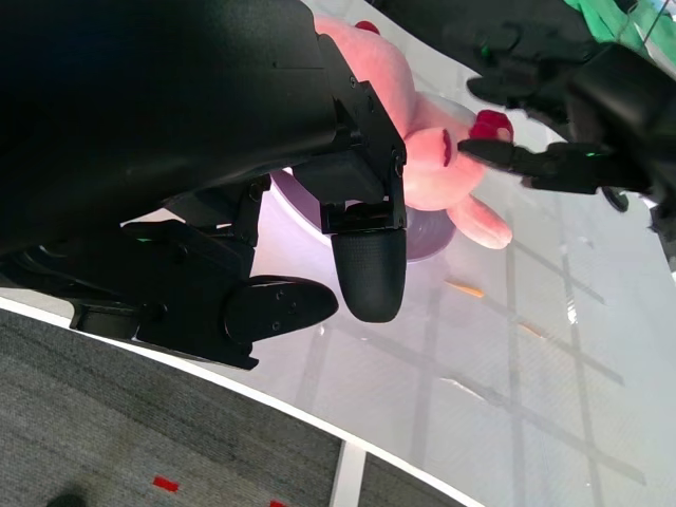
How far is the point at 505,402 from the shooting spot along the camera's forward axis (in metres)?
0.343

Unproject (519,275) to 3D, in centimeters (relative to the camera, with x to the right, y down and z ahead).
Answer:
(18.5, 2.3, 44.0)

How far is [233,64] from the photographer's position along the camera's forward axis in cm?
5.6

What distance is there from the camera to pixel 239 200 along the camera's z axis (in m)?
0.109

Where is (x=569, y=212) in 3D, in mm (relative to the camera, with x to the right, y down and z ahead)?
(313, -57, 577)

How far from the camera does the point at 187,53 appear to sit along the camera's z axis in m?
0.051

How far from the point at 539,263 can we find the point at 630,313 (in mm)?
170

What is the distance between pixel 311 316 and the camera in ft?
0.340

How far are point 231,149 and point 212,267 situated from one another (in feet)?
0.118

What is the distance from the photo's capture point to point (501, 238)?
33.1 cm

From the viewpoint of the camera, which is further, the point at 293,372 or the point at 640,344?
the point at 640,344

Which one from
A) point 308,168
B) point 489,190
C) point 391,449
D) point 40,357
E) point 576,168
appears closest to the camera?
point 308,168

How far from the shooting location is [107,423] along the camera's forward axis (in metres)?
0.748

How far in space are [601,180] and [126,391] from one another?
0.838 m

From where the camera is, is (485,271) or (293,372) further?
(485,271)

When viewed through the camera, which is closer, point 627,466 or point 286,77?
point 286,77

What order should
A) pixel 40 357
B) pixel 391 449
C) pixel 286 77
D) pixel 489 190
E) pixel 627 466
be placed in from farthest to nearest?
pixel 40 357
pixel 489 190
pixel 627 466
pixel 391 449
pixel 286 77

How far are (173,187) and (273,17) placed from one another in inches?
1.38

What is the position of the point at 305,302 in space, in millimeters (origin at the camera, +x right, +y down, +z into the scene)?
(-9, 12, 102)

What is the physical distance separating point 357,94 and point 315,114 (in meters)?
0.024

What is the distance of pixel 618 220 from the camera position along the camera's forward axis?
65.3 cm

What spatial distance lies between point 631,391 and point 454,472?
0.286 meters

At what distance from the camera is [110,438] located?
73.8cm
